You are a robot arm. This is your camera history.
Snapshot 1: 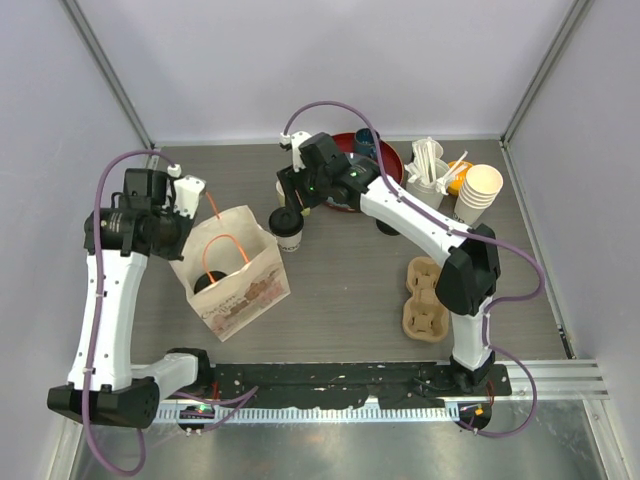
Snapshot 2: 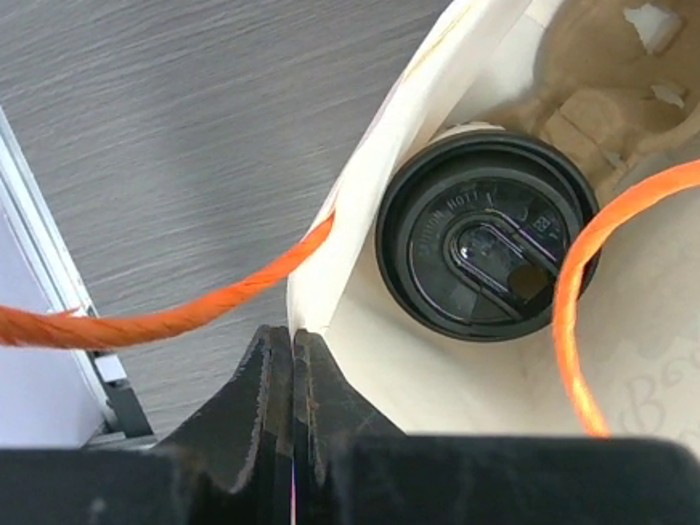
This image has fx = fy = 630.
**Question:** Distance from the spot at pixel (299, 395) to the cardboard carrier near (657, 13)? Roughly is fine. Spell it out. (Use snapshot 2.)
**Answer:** two hundred seventy-three millimetres

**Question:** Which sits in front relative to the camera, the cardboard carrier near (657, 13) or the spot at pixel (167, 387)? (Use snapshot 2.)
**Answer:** the cardboard carrier near (657, 13)

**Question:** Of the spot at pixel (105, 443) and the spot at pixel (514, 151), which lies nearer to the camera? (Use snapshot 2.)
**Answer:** the spot at pixel (514, 151)

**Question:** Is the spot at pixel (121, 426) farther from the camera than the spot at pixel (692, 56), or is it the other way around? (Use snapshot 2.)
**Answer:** the spot at pixel (121, 426)

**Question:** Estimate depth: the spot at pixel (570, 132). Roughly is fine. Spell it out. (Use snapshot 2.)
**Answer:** two hundred ninety-nine millimetres

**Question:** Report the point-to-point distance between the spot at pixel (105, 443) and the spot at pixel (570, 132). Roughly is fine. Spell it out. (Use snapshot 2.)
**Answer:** four hundred twenty millimetres

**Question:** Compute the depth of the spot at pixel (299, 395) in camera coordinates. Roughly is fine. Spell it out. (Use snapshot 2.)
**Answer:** one hundred millimetres

